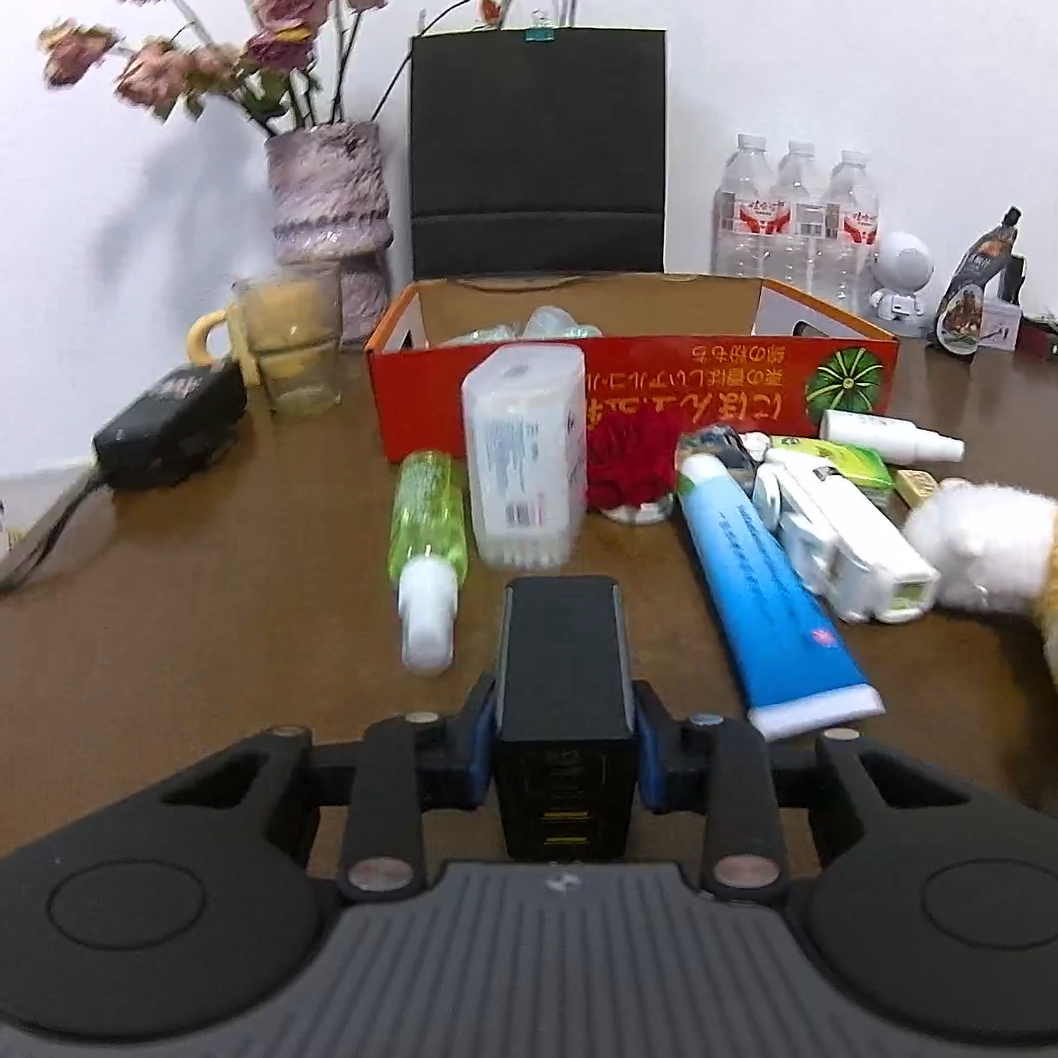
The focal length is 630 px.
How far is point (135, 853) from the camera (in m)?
0.052
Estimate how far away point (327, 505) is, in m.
0.320
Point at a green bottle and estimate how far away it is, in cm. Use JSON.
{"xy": [427, 519], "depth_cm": 24.8}
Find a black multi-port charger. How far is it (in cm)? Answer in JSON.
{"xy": [561, 653], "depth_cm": 12.8}
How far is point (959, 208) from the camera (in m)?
0.643
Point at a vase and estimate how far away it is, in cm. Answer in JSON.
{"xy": [329, 201], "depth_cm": 52.0}
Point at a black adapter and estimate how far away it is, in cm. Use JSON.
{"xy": [171, 427], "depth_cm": 33.0}
